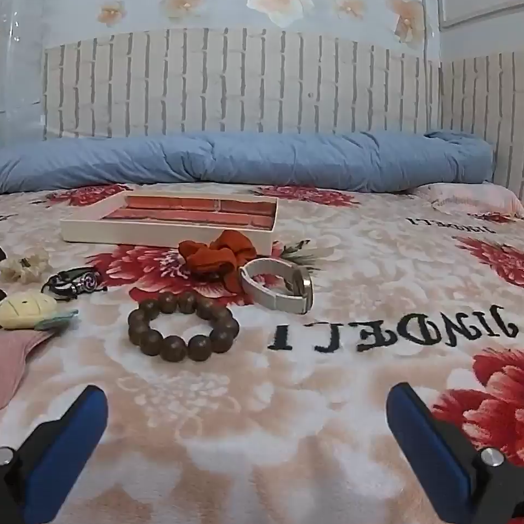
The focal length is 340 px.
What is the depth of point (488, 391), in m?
0.194
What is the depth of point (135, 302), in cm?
32.3
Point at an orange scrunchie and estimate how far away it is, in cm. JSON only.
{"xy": [221, 259], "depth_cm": 34.9}
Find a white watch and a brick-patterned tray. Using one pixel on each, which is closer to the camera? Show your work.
White watch: at (297, 276), depth ~ 33.7 cm
Brick-patterned tray: at (157, 227), depth ~ 44.6 cm
Compare the depths: 33.7 < 44.6
Closer: white watch
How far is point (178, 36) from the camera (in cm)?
110.0
